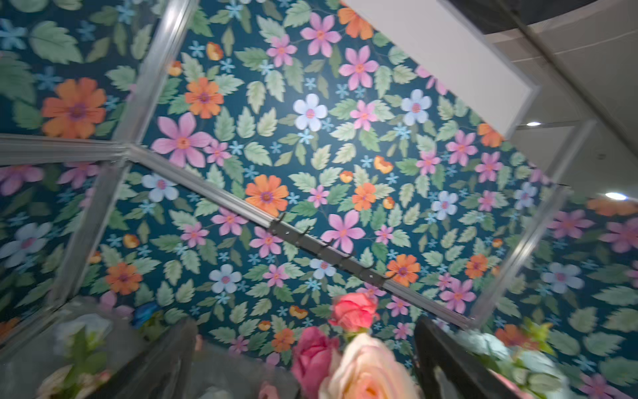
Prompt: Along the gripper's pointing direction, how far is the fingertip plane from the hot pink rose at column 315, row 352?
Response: 0.052 m along the approach axis.

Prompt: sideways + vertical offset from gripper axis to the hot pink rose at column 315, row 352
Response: It's 0.006 m to the right and 0.105 m down.

